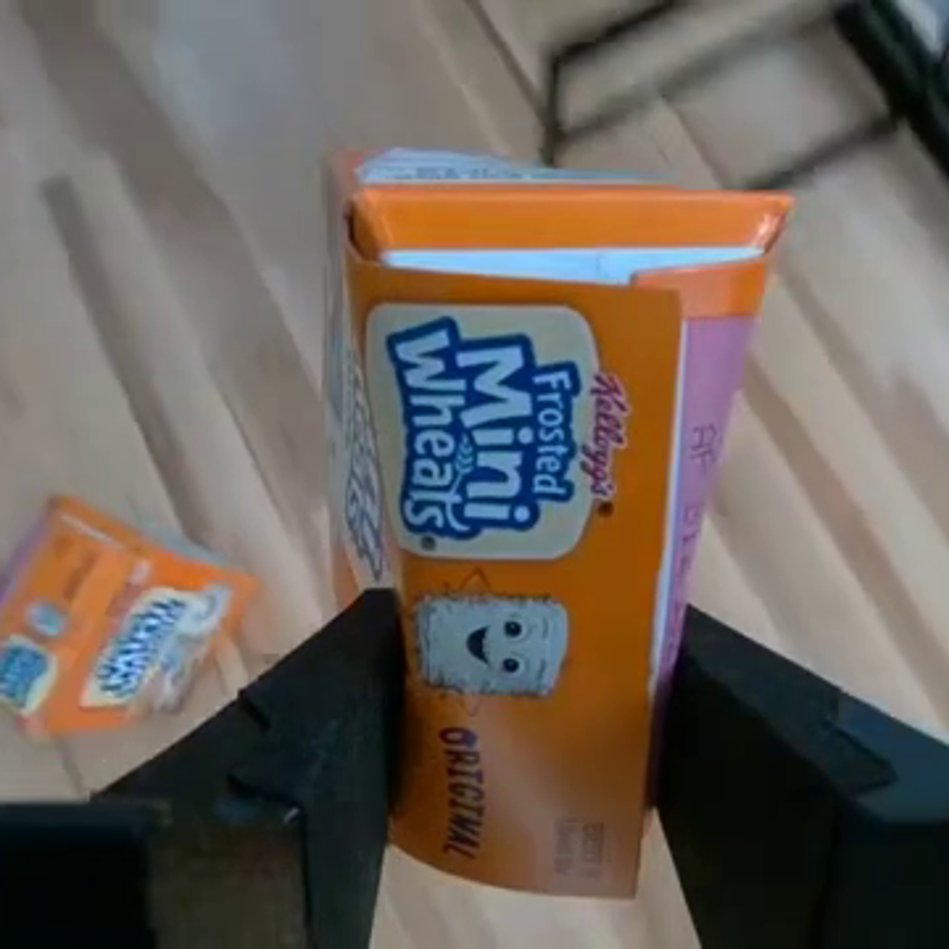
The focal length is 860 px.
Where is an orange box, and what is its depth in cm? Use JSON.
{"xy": [106, 610], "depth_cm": 28.5}
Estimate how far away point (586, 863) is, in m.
0.09
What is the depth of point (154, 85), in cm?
46.1
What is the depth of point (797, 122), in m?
0.43
